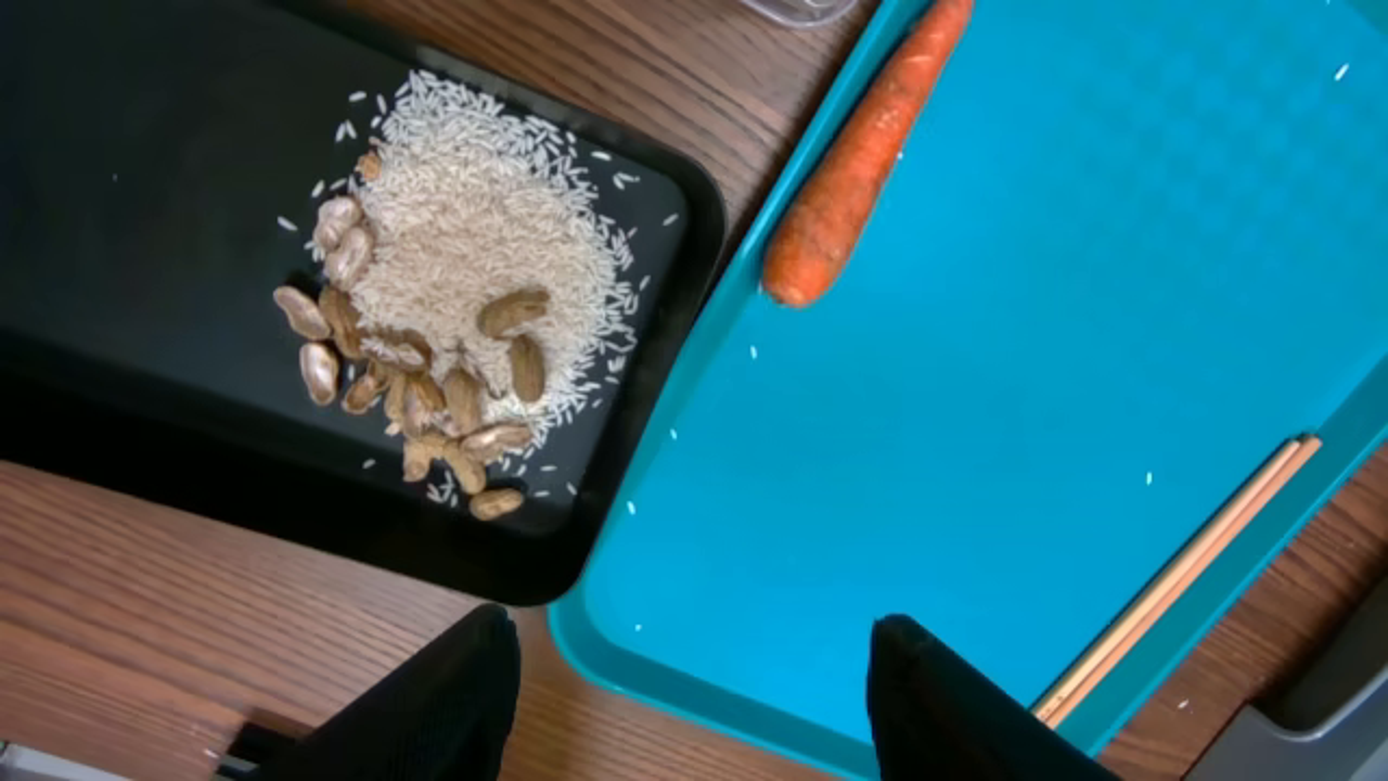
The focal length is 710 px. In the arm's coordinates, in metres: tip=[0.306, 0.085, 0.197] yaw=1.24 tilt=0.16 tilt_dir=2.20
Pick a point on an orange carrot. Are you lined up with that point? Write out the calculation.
Orange carrot: at (831, 209)
Going straight down, the gripper lands at: (649, 317)
Error right in the image ≈ 0.066 m
Error up in the image ≈ 0.045 m
Image right, in the arm's axes = (cos(yaw), sin(yaw)) = (cos(1.24), sin(1.24)) = (0.325, 0.946)
Image up, in the arm's axes = (-sin(yaw), cos(yaw)) = (-0.946, 0.325)
Move = error right × image right + error up × image up = 0.066 × (0.325, 0.946) + 0.045 × (-0.946, 0.325) = (-0.021, 0.077) m
Target = tip + move = (0.306, 0.085) + (-0.021, 0.077) = (0.285, 0.162) m
Length of the move = √((-0.021)² + 0.077²) = 0.080 m
Lined up (within 0.02 m)? 0.080 ≥ 0.02, so no
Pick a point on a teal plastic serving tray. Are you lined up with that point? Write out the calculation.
Teal plastic serving tray: at (946, 447)
Going straight down, the gripper lands at: (649, 317)
Error right in the image ≈ 0.133 m
Error up in the image ≈ -0.060 m
Image right, in the arm's axes = (cos(yaw), sin(yaw)) = (cos(1.24), sin(1.24)) = (0.325, 0.946)
Image up, in the arm's axes = (-sin(yaw), cos(yaw)) = (-0.946, 0.325)
Move = error right × image right + error up × image up = 0.133 × (0.325, 0.946) + (-0.060) × (-0.946, 0.325) = (0.100, 0.106) m
Target = tip + move = (0.306, 0.085) + (0.100, 0.106) = (0.406, 0.191) m
Length of the move = √(0.100² + 0.106²) = 0.146 m
Lined up (within 0.02 m)? 0.146 ≥ 0.02, so no
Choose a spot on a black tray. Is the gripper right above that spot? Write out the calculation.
Black tray: at (176, 107)
Going straight down, the gripper lands at: (649, 317)
Error right in the image ≈ -0.165 m
Error up in the image ≈ 0.078 m
Image right, in the arm's axes = (cos(yaw), sin(yaw)) = (cos(1.24), sin(1.24)) = (0.325, 0.946)
Image up, in the arm's axes = (-sin(yaw), cos(yaw)) = (-0.946, 0.325)
Move = error right × image right + error up × image up = -0.165 × (0.325, 0.946) + 0.078 × (-0.946, 0.325) = (-0.127, -0.131) m
Target = tip + move = (0.306, 0.085) + (-0.127, -0.131) = (0.179, -0.046) m
Length of the move = √((-0.127)² + (-0.131)²) = 0.182 m
Lined up (within 0.02 m)? 0.182 ≥ 0.02, so no
